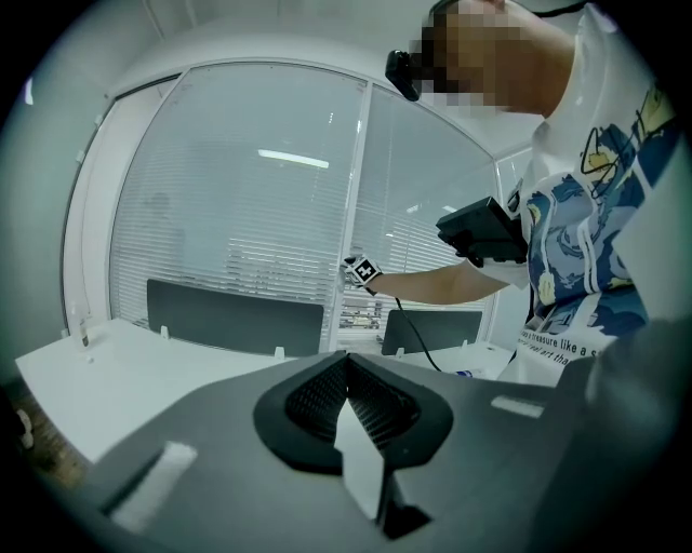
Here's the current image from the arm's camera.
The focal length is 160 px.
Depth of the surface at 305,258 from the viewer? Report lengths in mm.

671 millimeters.

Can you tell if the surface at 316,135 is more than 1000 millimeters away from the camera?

No.

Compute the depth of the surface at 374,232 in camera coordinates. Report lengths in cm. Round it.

74 centimeters.

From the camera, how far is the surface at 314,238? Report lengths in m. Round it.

0.68 meters.

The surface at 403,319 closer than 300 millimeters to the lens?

No.

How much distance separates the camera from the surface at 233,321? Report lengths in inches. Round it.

22 inches.

